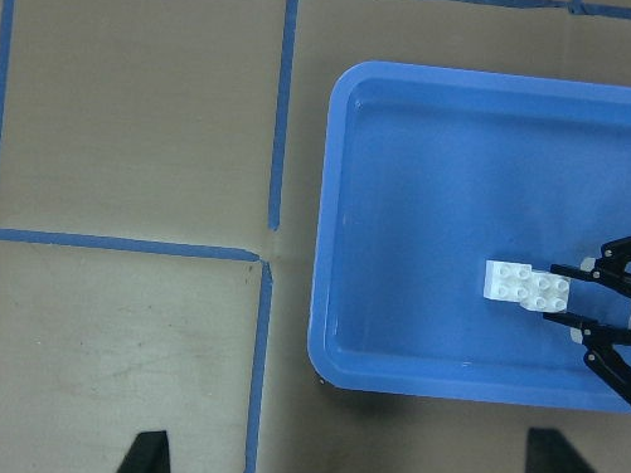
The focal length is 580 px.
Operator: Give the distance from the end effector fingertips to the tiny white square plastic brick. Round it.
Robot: 14 inches
